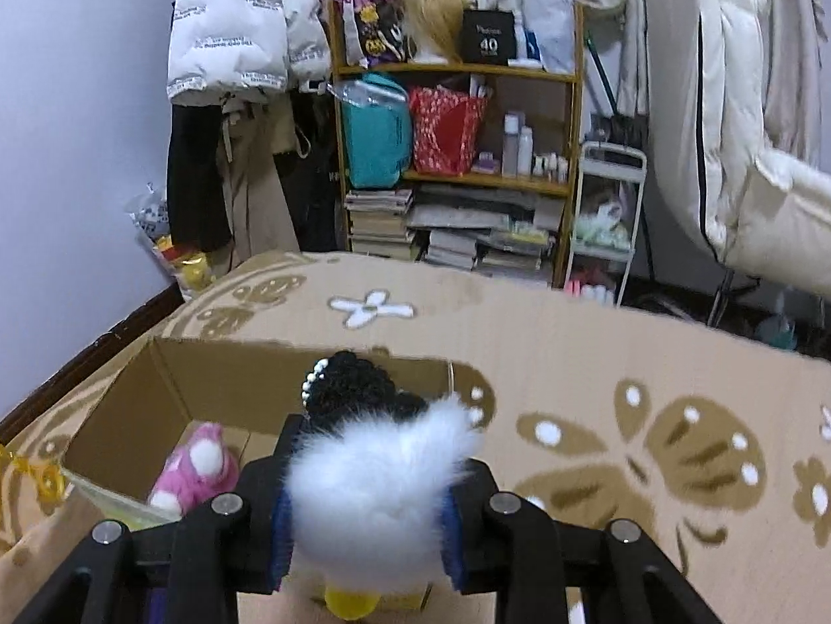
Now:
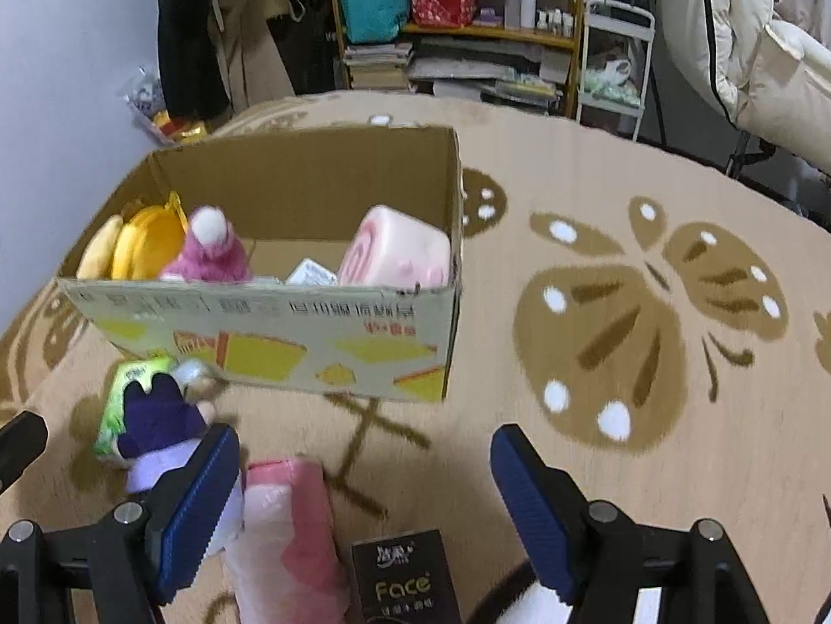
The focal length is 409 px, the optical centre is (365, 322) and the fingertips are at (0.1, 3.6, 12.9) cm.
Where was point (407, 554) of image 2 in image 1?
out of view
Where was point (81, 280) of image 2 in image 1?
[84, 477]
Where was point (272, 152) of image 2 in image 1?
[272, 362]
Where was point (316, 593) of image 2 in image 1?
out of view
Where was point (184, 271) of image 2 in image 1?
[178, 491]
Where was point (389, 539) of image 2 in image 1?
out of view
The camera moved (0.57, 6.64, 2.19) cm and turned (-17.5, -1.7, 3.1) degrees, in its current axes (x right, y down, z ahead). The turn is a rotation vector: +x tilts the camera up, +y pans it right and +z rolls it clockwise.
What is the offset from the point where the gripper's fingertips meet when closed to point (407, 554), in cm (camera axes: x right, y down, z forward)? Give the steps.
In image 1: out of view, so can't triangulate
Depth by eye ≈ 17.6 cm
Right of the camera ≈ 2.1 cm
Down from the camera ≈ 11.4 cm
Offset = (right, down, depth) - fingertips = (2.1, 11.4, 17.6) - (0.1, 3.6, 12.9) = (2.0, 7.8, 4.7) cm
Between the fingers? no
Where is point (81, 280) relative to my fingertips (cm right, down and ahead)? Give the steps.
In image 1: (84, 477)
Lens distortion: too large to triangulate
Depth by eye ≈ 19.5 cm
Right of the camera ≈ -16.5 cm
Down from the camera ≈ -2.4 cm
Offset = (right, down, depth) - fingertips = (-16.5, -2.4, 19.5) - (0.1, 3.6, 12.9) = (-16.6, -6.0, 6.6) cm
Between the fingers? no
